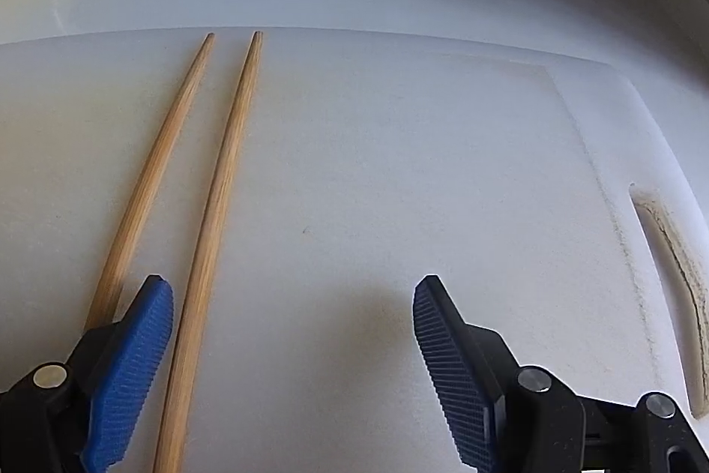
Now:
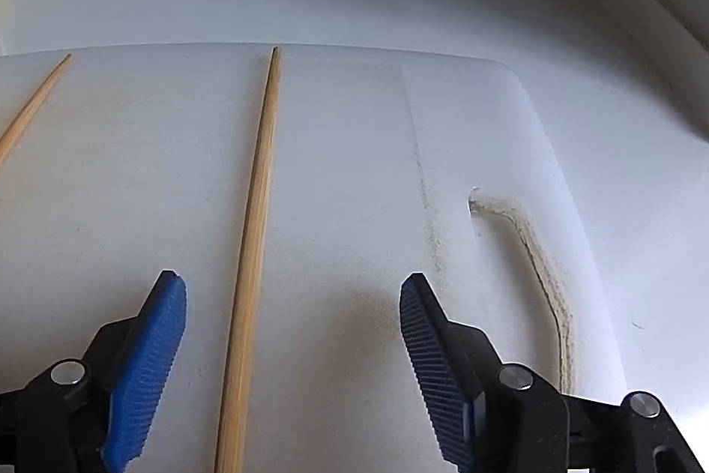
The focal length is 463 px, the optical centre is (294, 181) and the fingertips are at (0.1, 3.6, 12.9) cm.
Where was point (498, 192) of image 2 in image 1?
[645, 186]
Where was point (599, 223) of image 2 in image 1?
out of view
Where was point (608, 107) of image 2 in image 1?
[689, 109]
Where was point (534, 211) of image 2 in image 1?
[669, 203]
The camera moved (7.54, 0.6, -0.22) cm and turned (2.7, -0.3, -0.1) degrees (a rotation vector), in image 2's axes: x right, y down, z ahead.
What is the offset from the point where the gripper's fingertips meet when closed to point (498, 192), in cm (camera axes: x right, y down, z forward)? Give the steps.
Same point in image 1: (645, 186)
Lens distortion: too large to triangulate
Estimated depth ≈ 15.4 cm
Right of the camera ≈ 7.3 cm
Down from the camera ≈ 0.4 cm
From the fingertips = (right, down, depth) - fingertips = (7.3, 0.4, 15.4) - (0.1, 3.6, 12.9) = (7.2, -3.2, 2.5) cm
Between the fingers? no
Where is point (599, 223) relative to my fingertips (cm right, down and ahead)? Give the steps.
Same point in image 1: out of view, so can't triangulate
Estimated depth ≈ 15.6 cm
Right of the camera ≈ 12.3 cm
Down from the camera ≈ 1.7 cm
From the fingertips = (right, down, depth) - fingertips = (12.3, 1.7, 15.6) - (0.1, 3.6, 12.9) = (12.2, -1.9, 2.7) cm
Between the fingers? no
